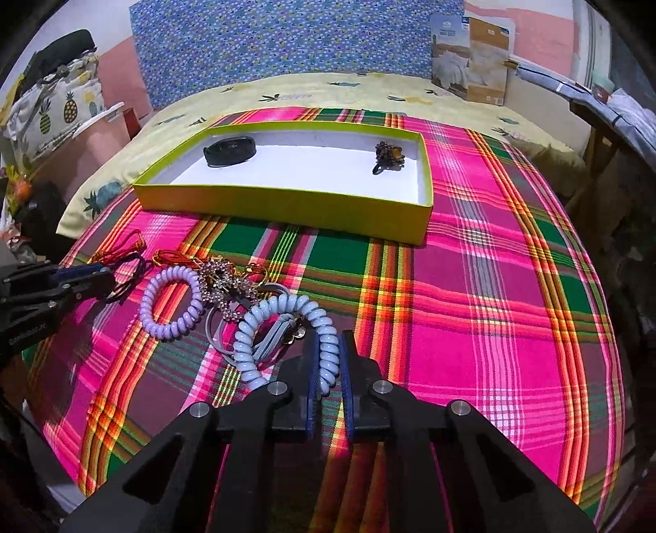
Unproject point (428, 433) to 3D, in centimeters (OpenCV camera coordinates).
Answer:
(3.0, 4.7, 6.0)

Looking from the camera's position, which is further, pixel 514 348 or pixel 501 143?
pixel 501 143

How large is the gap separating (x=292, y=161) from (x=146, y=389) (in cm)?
24.3

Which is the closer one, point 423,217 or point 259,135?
point 423,217

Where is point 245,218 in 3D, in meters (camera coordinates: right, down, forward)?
(-0.065, -0.045, 0.192)

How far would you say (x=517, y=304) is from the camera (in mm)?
135

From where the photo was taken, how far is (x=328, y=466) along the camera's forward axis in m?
0.087

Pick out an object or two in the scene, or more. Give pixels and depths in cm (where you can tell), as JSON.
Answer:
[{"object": "beaded ring", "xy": [390, 153]}, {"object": "pale blue coil band", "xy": [283, 328]}, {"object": "black wristband", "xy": [230, 151]}, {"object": "yellow tray", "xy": [286, 204], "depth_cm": 16.7}]

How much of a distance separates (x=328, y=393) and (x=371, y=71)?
161.6 cm

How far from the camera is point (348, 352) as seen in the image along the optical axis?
0.099m

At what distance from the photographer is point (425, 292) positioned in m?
0.144

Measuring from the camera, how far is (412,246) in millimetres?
167

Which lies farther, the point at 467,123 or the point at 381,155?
the point at 467,123

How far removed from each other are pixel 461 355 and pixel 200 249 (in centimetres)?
18.8

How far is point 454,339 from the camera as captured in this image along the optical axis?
0.407 ft

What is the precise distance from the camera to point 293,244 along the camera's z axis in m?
0.172

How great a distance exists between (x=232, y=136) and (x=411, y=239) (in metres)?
0.271

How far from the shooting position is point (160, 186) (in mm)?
181
